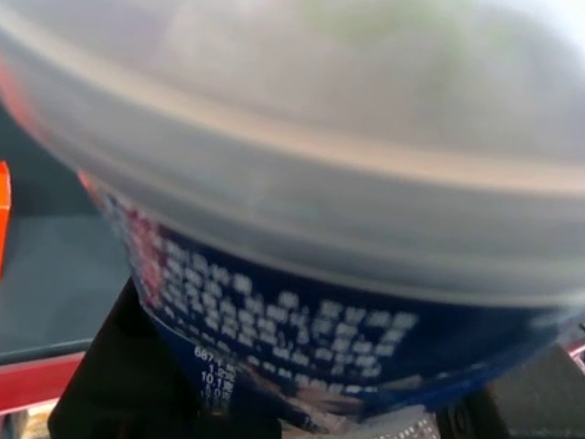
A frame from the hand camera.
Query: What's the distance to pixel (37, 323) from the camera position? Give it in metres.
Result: 0.357 metres
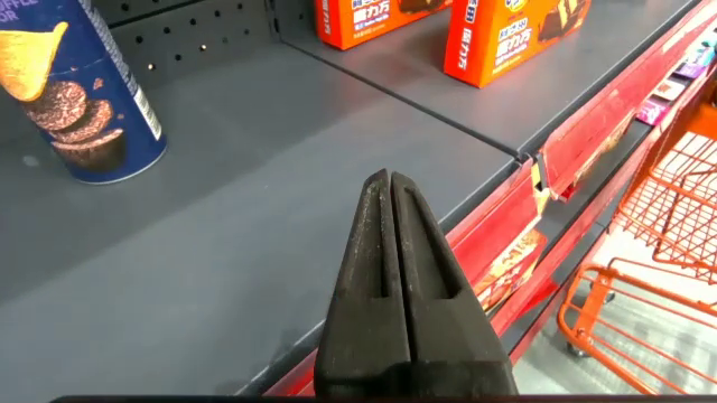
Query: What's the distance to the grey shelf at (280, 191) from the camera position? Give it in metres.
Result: 0.239 metres
